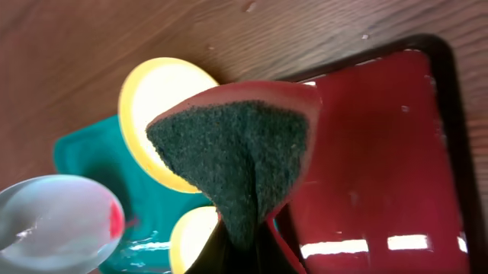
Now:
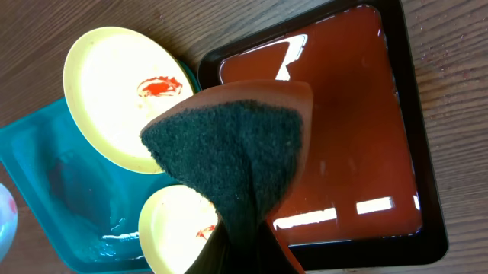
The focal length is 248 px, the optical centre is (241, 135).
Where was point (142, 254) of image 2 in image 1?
[169, 270]
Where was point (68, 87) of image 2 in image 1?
[122, 107]
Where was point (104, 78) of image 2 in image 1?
[154, 101]
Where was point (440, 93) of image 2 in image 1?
out of view
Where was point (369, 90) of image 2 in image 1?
[414, 131]
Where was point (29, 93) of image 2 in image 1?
[86, 109]
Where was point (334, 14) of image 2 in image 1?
[381, 56]
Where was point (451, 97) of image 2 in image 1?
out of view
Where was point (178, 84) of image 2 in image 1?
hidden
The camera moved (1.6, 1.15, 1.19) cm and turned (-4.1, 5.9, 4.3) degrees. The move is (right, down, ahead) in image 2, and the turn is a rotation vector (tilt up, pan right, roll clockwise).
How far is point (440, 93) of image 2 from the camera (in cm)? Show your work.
In image 1: out of view, so can't triangulate
Estimated depth ≈ 23.3 cm
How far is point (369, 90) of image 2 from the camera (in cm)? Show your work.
In image 1: (414, 131)
Lens distortion: small
Without the rotation = (414, 131) rotated by (4.1, -5.9, -4.3) degrees = (378, 103)
Disparity in y = 103 - 90 = 13 px
Pixels from centre = 103 - 135 = -32 px
Depth = (focal length × move down - pixels from centre × move ahead) / disparity = (248 × 1.15 - (-32) × 1.19) / 13 = (285.2 - (-38.08)) / 13 = 323.28 / 13 = 24.9 cm
